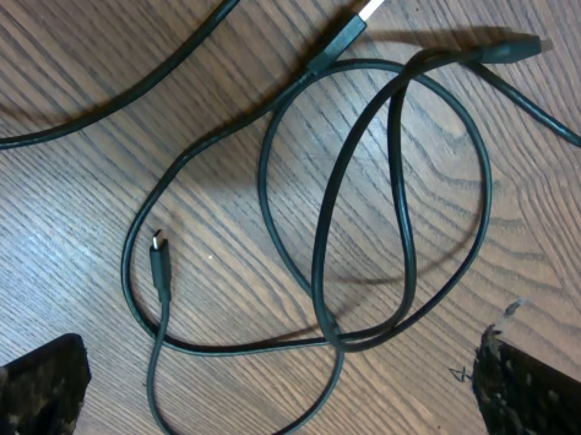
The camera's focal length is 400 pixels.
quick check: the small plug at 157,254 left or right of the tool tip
Easy: left.
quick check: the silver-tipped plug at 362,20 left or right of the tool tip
Easy: right.
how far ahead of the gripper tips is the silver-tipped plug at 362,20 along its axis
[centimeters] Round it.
Around 11 cm forward.
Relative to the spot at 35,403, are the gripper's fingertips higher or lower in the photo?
The gripper's fingertips are higher in the photo.
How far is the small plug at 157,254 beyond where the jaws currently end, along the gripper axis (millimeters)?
100 mm.
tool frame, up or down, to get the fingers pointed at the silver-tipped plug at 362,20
Go up.
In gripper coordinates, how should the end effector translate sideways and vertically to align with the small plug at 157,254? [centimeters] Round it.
It's 6 cm left and 3 cm down.
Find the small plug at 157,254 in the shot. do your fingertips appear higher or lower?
The fingertips are lower in the shot.
